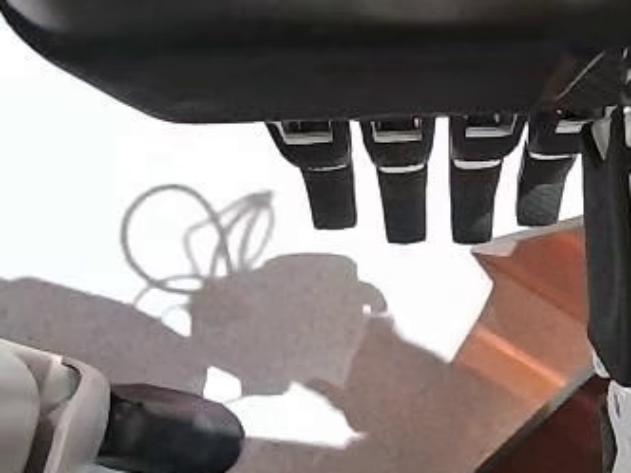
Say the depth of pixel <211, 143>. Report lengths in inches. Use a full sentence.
The estimated depth of pixel <211, 143> from the camera is 21.7 in.

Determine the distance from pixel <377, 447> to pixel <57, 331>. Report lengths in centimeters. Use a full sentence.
The direct distance between pixel <377, 447> and pixel <57, 331> works out to 26.2 cm.

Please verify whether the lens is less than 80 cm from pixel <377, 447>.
Yes.

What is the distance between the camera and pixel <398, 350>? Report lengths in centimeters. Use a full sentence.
In this image, the depth of pixel <398, 350> is roughly 54.4 cm.

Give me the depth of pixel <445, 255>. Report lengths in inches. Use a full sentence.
The range from the camera to pixel <445, 255> is 22.7 in.

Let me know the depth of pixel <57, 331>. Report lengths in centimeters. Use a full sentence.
The camera sees pixel <57, 331> at a depth of 49.3 cm.

